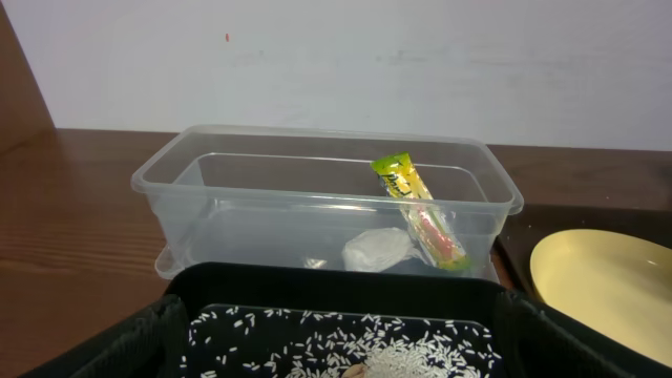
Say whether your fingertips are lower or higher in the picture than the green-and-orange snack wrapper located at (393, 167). The fingertips are lower in the picture.
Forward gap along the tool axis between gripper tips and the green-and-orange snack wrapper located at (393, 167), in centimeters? About 24.6 cm, forward only.
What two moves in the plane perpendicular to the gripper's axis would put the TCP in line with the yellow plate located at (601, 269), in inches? Go 10.3 in right and 5.8 in down.
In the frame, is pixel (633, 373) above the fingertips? No.
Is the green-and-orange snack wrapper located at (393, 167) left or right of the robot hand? I'm going with right.
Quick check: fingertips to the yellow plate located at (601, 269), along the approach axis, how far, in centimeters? 19.6 cm more.
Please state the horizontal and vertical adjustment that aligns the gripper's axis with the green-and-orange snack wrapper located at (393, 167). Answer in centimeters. Go 5.5 cm right and 5.8 cm down.
